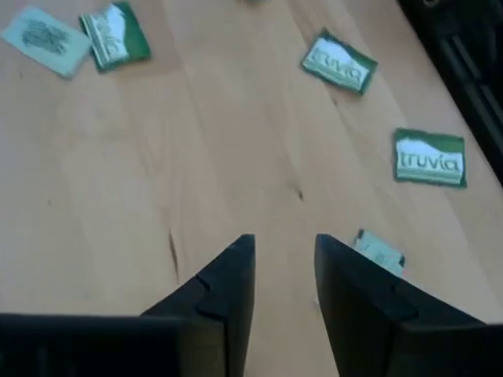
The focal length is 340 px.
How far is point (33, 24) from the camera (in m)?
0.241
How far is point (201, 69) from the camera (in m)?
0.244
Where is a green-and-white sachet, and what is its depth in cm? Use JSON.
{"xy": [431, 162], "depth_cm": 23.8}
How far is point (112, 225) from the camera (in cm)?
20.7
